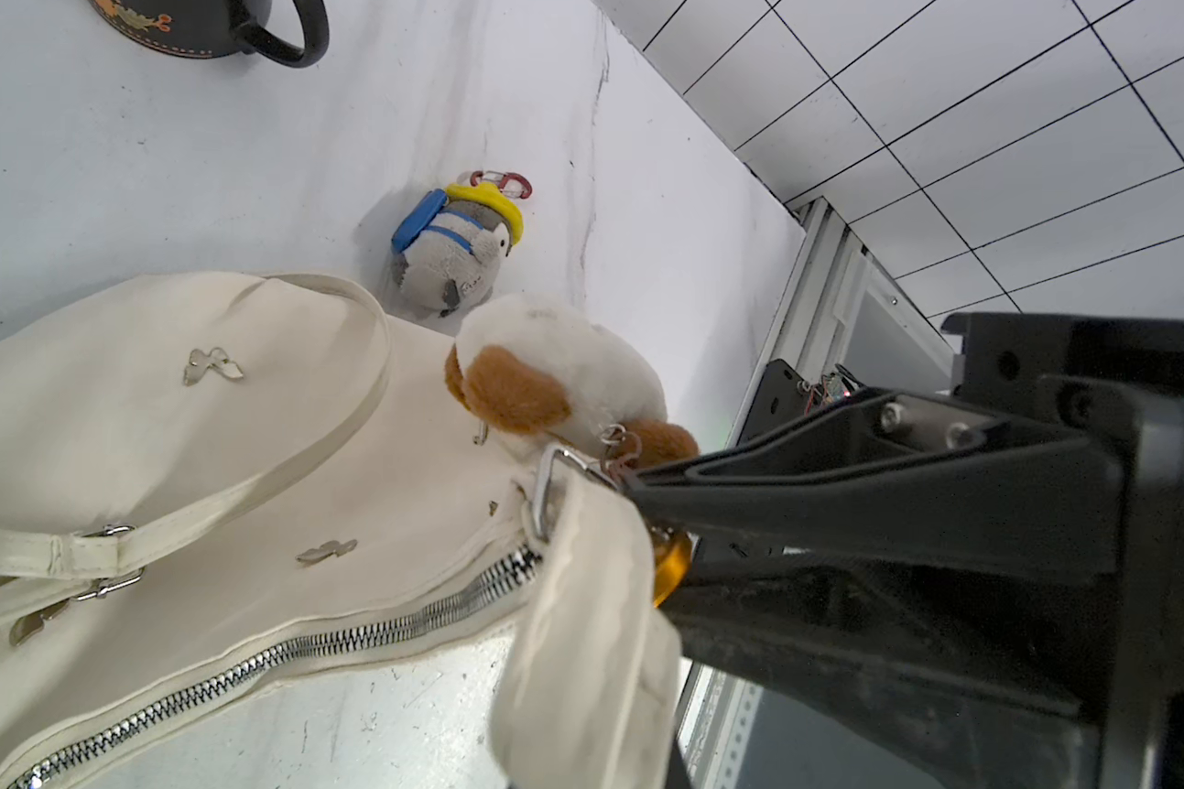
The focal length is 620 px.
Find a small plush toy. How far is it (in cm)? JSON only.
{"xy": [455, 239], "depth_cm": 36.5}
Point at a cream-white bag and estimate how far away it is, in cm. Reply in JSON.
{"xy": [217, 406], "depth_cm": 31.7}
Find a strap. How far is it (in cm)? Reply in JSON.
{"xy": [46, 559], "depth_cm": 25.0}
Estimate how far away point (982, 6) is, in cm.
46.4
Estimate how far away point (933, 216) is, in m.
0.601
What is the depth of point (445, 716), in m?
0.351
